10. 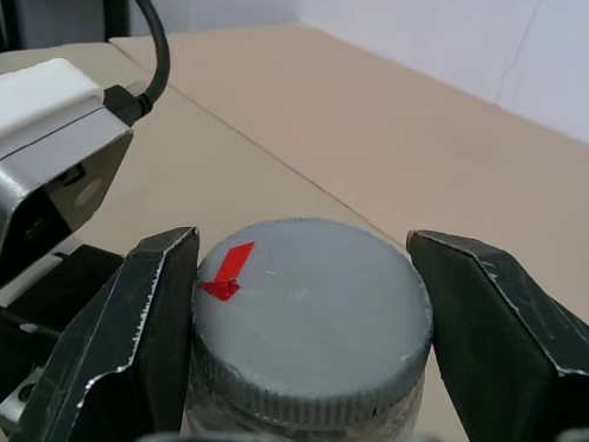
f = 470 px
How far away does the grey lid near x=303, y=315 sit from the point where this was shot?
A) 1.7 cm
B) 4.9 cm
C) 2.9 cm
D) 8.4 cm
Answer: D
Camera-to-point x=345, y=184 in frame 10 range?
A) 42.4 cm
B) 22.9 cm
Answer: A
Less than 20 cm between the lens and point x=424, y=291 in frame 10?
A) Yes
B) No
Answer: A
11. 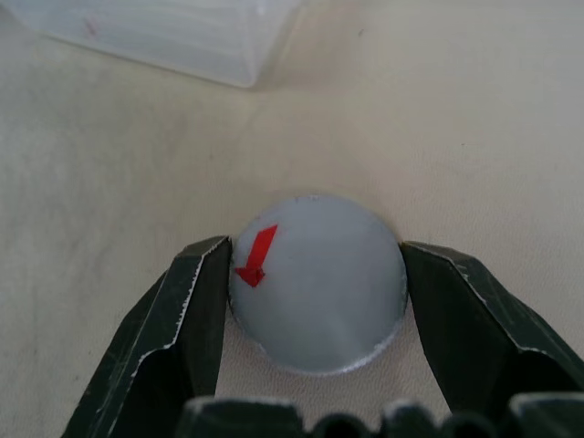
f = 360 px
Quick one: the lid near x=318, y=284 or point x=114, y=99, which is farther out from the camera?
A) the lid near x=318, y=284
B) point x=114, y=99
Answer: B
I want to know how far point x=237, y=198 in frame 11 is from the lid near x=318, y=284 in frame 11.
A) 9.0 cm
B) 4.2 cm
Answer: B
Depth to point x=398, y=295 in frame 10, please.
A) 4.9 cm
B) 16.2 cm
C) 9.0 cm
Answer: C
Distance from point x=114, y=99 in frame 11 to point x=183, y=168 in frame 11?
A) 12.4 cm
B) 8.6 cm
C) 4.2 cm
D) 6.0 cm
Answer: C
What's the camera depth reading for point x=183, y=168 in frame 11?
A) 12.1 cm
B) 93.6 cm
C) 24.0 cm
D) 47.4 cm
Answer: A
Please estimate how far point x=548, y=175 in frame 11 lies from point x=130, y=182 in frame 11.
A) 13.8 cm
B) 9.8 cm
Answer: A
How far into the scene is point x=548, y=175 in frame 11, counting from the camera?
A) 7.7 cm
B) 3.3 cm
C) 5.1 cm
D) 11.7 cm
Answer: D
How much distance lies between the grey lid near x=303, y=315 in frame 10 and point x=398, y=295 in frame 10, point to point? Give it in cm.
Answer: 1.9 cm
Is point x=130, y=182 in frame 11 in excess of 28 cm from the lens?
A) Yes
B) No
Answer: B
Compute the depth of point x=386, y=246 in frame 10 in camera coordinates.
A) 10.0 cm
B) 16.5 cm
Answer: A
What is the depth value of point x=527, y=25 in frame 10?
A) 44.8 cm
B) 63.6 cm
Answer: B
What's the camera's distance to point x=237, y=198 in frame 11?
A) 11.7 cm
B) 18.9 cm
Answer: A
